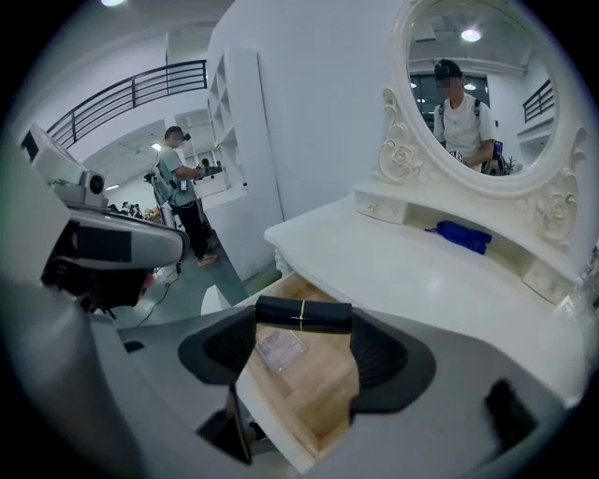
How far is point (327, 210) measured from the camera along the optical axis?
0.530 meters

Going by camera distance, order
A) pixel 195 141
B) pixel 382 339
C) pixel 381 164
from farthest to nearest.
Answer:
pixel 195 141 > pixel 381 164 > pixel 382 339

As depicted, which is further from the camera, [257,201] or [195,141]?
[195,141]

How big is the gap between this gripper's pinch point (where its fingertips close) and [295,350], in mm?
246

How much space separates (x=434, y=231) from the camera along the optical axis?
33.3 centimetres

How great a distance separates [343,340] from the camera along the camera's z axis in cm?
27.1

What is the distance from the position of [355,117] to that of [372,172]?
0.244 meters

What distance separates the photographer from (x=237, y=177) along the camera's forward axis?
55.11 inches

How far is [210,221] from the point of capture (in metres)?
0.917

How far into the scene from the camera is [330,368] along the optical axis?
0.740 feet

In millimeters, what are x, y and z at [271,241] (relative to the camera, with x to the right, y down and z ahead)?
(-95, 6, 402)

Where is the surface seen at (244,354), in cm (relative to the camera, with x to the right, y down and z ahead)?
(-3.5, 6.7, 6.6)

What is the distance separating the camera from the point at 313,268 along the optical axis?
11.09 inches

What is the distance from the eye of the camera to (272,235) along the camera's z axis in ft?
1.359

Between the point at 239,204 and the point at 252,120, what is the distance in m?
0.649

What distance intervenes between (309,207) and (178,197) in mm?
1403

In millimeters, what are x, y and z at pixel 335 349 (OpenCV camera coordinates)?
(66, 236, 256)

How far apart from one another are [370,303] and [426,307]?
94 mm

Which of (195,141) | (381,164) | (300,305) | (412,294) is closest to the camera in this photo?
(300,305)

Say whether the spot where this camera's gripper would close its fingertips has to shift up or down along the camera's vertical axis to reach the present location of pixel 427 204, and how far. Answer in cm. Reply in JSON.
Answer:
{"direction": "up", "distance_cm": 14.3}

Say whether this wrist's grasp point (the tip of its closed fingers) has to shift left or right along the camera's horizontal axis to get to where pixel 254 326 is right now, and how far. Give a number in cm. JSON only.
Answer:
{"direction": "left", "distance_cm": 2.6}

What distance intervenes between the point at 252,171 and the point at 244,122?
377 millimetres

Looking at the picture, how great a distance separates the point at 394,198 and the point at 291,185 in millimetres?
790

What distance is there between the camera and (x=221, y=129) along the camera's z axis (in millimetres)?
1072

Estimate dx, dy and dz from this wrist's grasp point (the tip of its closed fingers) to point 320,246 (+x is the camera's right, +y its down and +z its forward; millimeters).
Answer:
(45, -37, 233)

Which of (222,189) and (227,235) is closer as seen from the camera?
(227,235)
